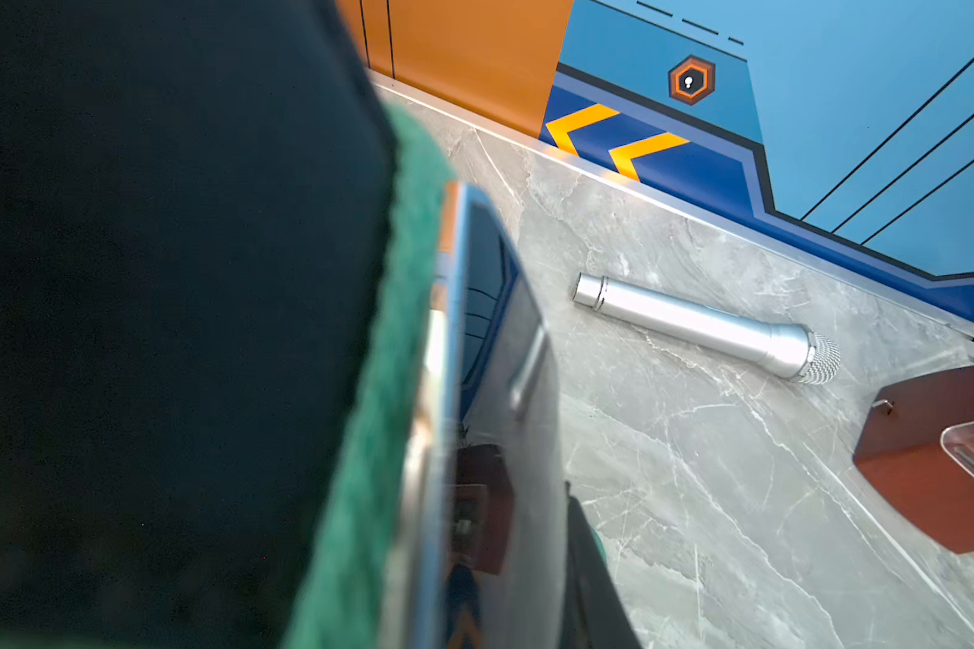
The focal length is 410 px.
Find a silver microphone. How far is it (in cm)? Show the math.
Pixel: (705, 327)
Opposite edges: (573, 298), (838, 363)
Size in pixels = sqrt((838 - 573)^2 + (363 - 298)^2) = 273 px
True size: about 23.4 cm
Depth = focal length * true size / size in pixels = 410 * 23.4 / 273 = 35.1 cm
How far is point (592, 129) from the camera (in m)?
0.484
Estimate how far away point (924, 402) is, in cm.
34.1
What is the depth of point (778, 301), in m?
0.431
